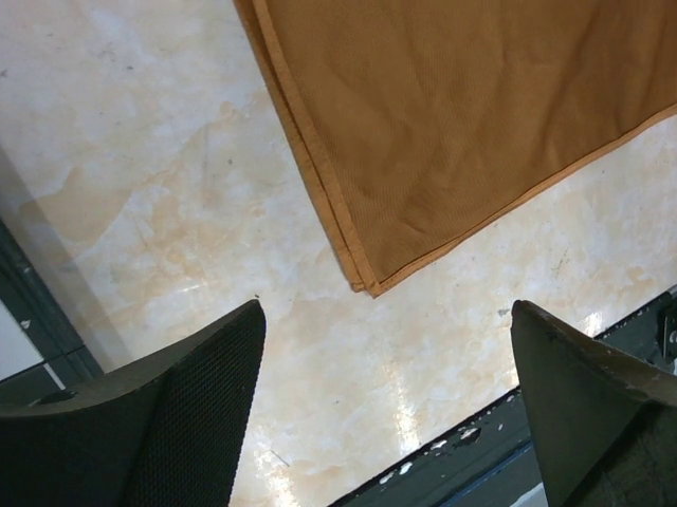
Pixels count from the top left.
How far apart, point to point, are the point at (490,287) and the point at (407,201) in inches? 4.1 inches.
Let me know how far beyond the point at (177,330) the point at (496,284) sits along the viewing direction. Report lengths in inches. 3.4 inches.
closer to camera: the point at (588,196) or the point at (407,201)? The point at (407,201).
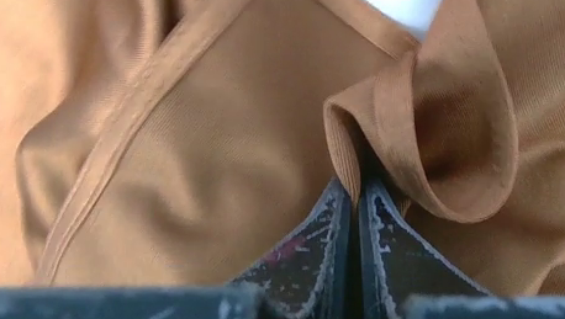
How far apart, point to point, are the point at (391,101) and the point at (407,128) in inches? 0.3 inches.
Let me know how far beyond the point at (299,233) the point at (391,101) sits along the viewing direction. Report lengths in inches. 0.9 inches.
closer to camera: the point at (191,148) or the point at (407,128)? The point at (407,128).
